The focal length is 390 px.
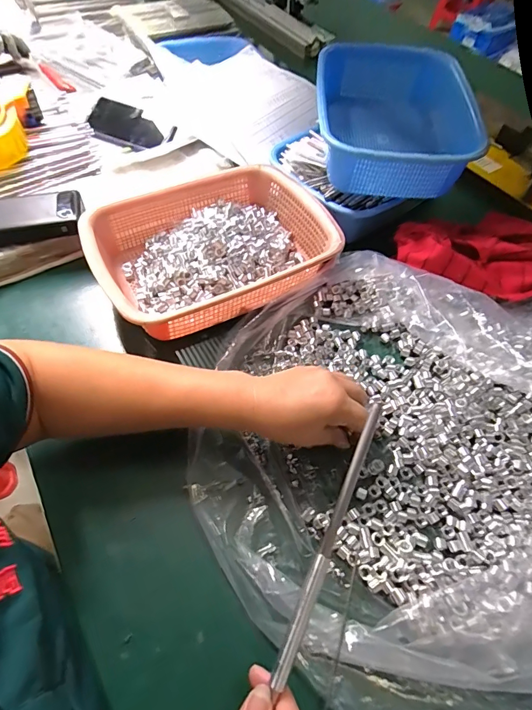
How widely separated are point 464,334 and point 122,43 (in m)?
0.96

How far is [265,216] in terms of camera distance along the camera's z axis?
58.2 cm

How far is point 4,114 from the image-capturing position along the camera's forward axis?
0.54 m

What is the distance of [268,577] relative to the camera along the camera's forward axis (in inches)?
13.32

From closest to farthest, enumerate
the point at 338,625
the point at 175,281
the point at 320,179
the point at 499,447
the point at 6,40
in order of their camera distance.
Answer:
the point at 338,625
the point at 499,447
the point at 175,281
the point at 320,179
the point at 6,40

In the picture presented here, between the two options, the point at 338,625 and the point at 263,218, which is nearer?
the point at 338,625

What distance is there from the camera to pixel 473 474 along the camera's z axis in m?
0.39

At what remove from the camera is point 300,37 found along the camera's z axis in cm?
99.4

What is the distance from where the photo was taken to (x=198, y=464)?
39.3 cm

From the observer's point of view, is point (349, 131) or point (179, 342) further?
point (349, 131)

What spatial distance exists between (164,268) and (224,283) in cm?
8.5

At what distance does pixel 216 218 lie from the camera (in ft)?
1.76

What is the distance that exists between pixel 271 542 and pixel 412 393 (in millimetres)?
224

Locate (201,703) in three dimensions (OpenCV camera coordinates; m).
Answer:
(-0.049, 0.266, 0.299)

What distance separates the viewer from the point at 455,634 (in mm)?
314

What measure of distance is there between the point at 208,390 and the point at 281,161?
0.41m

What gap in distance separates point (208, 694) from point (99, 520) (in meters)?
0.17

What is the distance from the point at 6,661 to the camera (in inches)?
7.62

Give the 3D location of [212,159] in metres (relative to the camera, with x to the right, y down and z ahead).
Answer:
(-0.085, -0.312, 0.625)

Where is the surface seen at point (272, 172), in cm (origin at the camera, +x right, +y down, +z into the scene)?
(1.0, -26.3, 56.4)

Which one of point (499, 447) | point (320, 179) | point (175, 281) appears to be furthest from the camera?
point (320, 179)

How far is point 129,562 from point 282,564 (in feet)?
0.45

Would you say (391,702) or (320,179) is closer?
(391,702)
